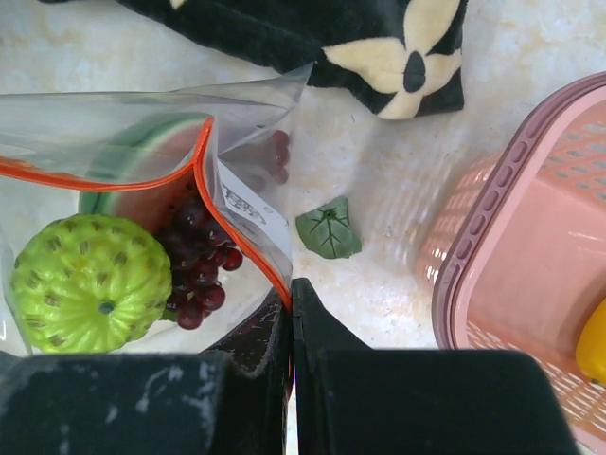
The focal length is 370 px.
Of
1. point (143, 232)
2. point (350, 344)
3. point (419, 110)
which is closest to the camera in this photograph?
point (350, 344)

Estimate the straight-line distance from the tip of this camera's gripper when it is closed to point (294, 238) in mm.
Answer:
233

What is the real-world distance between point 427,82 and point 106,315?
294mm

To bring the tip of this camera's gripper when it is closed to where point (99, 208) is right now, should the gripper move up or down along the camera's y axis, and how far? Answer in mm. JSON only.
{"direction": "up", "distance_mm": 32}

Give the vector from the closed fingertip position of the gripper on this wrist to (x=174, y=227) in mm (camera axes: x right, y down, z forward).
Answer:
(-71, -22, 67)

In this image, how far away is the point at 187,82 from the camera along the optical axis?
1.224 ft

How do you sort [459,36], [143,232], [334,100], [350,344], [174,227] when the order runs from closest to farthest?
[350,344] → [143,232] → [174,227] → [459,36] → [334,100]

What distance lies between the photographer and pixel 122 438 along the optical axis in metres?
0.029

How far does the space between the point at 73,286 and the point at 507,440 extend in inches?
7.40

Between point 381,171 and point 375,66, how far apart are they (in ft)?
0.368

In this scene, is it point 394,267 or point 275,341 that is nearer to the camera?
point 275,341

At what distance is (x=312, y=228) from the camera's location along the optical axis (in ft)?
1.234

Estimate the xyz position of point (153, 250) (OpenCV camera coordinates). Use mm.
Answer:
(-78, 10, 194)

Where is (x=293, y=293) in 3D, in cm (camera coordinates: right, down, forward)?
(-0.3, 2.0, 11.6)

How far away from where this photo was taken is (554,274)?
0.367 meters

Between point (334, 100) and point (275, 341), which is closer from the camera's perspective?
point (275, 341)

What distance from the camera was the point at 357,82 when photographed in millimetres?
306

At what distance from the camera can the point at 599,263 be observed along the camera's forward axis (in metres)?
0.364

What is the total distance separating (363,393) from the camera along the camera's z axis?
32 millimetres

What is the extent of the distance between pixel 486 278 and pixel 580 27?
25.7 centimetres

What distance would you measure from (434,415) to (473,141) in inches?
15.14

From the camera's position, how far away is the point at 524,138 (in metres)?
0.198

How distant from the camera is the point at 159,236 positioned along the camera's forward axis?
0.213 meters

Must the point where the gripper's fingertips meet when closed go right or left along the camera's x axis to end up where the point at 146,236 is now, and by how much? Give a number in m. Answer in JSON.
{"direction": "left", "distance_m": 0.079}

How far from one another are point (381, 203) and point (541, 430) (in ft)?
1.154

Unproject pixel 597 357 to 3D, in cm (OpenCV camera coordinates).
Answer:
(26.5, 11.5, 33.1)

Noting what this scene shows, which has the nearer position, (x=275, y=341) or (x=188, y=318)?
(x=275, y=341)
